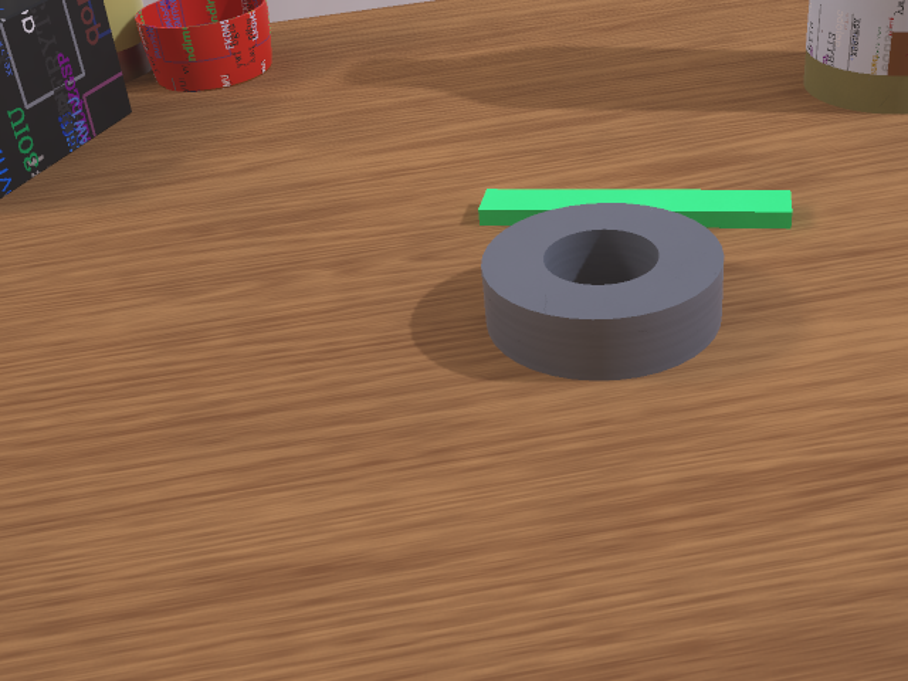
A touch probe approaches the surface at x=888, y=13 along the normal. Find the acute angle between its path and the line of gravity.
90 degrees
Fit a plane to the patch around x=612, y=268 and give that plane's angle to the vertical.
0 degrees
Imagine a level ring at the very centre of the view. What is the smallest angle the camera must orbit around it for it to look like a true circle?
58 degrees
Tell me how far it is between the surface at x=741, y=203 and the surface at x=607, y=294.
3.5 inches
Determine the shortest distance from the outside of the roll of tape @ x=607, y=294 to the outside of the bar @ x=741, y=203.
0.8 inches
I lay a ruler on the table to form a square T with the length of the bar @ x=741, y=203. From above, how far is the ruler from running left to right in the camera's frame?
75 degrees
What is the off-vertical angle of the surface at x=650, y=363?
0 degrees
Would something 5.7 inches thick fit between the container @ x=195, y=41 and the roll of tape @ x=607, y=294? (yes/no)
Yes
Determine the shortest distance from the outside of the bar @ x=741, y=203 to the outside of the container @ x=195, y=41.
7.2 inches
